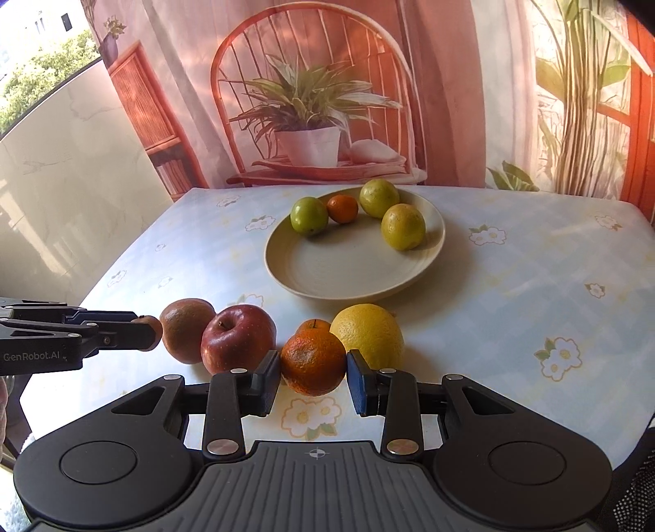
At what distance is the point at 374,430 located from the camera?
0.198 m

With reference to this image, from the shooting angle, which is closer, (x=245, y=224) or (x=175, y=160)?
(x=245, y=224)

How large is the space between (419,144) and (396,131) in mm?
45

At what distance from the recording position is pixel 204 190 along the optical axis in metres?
0.631

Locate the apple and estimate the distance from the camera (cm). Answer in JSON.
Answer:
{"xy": [238, 340], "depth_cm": 21.9}

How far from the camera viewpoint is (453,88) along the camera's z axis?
1.204ft

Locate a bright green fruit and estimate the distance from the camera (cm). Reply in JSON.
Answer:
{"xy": [309, 216], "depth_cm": 34.7}

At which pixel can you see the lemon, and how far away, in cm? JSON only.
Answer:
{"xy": [369, 334], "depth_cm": 19.7}

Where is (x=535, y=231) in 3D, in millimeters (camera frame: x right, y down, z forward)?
(256, -66, 281)

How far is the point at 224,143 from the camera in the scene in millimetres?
630

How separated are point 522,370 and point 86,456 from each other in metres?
0.255

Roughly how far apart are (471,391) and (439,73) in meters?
0.479

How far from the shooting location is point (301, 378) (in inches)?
5.05

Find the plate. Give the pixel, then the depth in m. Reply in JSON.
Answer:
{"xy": [328, 274], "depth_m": 0.317}

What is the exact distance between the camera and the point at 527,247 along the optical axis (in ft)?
0.883

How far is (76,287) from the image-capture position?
95.9 cm

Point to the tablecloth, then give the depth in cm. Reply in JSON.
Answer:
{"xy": [512, 262], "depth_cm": 26.2}

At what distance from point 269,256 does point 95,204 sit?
3.130 feet

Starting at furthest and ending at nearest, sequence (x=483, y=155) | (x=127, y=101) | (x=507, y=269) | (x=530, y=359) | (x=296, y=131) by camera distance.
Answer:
(x=127, y=101) > (x=296, y=131) > (x=483, y=155) > (x=507, y=269) > (x=530, y=359)

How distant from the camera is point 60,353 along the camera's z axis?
0.112 metres

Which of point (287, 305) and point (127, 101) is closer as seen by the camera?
point (287, 305)

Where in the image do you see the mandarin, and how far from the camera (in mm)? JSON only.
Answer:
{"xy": [313, 359], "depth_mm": 129}

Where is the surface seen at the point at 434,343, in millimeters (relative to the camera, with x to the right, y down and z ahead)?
(99, 44, 233)
